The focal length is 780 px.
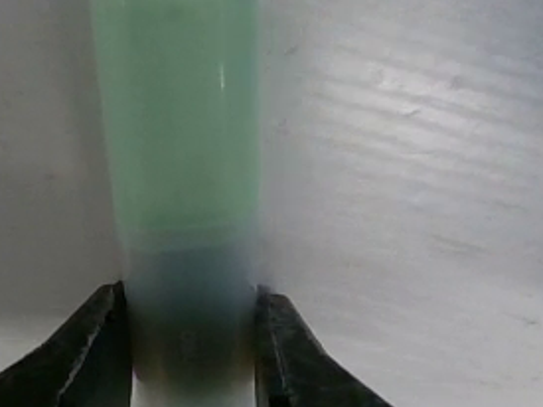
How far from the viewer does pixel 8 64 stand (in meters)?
0.126

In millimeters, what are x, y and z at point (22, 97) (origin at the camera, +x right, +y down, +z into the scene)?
(-42, -18, 130)

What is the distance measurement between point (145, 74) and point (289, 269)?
0.175 feet

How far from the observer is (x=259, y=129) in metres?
0.135

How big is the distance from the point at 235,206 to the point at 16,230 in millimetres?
44

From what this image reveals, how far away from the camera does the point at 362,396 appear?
9.3 cm

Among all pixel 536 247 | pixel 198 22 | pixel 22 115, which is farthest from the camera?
pixel 536 247

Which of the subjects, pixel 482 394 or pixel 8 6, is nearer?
pixel 8 6

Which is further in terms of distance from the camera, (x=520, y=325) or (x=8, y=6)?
(x=520, y=325)

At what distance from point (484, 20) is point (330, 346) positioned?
2.77 inches

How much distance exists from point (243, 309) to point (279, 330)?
0.022 metres

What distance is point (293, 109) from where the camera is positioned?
0.134 meters

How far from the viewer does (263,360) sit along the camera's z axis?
0.413ft

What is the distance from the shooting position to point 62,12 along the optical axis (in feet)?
0.404

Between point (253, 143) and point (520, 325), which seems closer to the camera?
point (253, 143)

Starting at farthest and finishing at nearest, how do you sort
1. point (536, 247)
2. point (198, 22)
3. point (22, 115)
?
point (536, 247)
point (22, 115)
point (198, 22)

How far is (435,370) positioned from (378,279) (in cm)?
2.7

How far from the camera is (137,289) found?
0.136 meters

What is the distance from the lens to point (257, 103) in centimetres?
12.8

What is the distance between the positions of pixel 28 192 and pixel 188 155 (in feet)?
0.121

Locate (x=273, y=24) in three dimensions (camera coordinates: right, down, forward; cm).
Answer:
(0.0, -2.9, 12.7)

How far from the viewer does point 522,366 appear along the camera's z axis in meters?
0.166

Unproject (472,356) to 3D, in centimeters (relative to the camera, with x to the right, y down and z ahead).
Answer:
(4.2, 3.2, 16.4)
